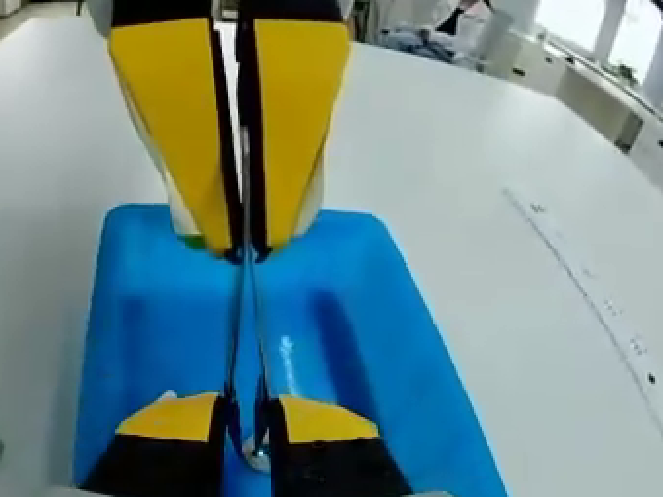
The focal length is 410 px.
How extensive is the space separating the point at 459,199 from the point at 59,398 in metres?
0.319

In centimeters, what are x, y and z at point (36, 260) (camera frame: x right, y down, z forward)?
(-15.1, 0.9, 17.4)

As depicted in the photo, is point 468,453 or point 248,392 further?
point 248,392

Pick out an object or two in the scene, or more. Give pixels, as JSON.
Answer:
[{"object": "tweezers", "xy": [244, 342]}]

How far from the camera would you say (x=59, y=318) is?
157 millimetres

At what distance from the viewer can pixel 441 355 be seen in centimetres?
14.5

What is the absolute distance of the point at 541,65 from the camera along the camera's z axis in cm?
272.9

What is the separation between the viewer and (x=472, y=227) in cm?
31.6

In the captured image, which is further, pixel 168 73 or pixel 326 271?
pixel 326 271

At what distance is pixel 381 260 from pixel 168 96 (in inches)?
5.01

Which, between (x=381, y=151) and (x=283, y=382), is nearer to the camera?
(x=283, y=382)

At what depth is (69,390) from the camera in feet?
0.446

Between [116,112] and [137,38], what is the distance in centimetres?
27.6

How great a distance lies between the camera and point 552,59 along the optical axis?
2587 millimetres

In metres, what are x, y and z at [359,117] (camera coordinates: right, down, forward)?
(0.032, -0.134, 0.413)

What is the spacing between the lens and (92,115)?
28.8 centimetres

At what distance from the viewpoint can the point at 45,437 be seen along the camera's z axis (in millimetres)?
118

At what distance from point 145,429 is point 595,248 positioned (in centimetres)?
42.1
